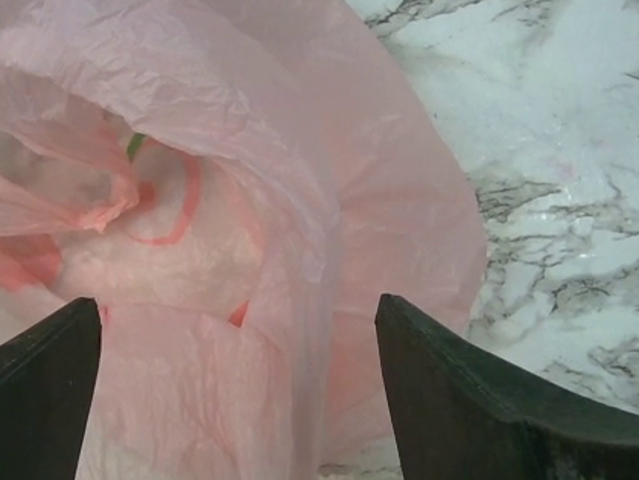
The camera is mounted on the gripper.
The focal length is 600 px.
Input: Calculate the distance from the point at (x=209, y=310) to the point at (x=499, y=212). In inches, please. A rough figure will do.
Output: 6 in
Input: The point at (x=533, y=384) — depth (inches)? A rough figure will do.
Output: 4 in
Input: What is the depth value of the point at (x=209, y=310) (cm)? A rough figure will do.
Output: 33 cm
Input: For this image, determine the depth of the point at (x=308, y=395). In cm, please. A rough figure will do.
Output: 20 cm
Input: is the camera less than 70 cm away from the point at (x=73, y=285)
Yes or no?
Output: yes
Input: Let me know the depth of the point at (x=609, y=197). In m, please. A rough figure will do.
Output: 0.30 m
